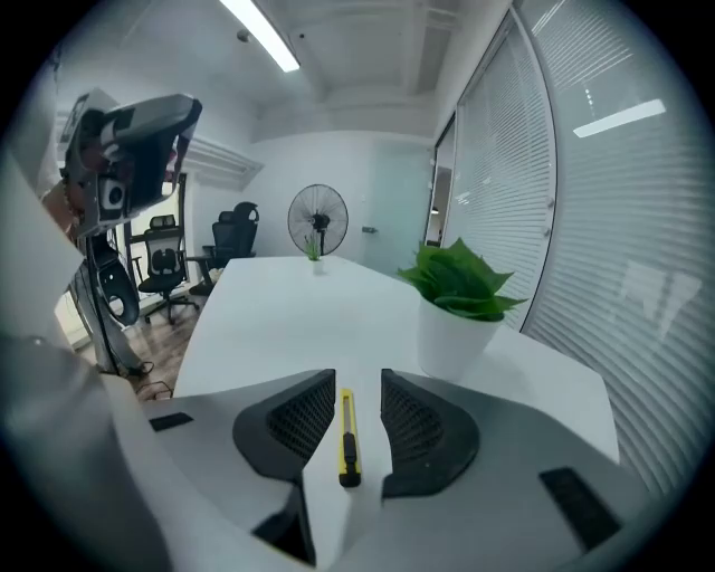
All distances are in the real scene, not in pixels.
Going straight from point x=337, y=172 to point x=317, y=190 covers 77 centimeters.
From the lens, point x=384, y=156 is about 200 centimeters away.
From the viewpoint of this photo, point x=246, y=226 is 124 centimeters away.
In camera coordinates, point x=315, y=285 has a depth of 50 centimeters.
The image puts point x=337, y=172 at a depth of 217 centimeters.
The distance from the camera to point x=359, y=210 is 230 centimeters.
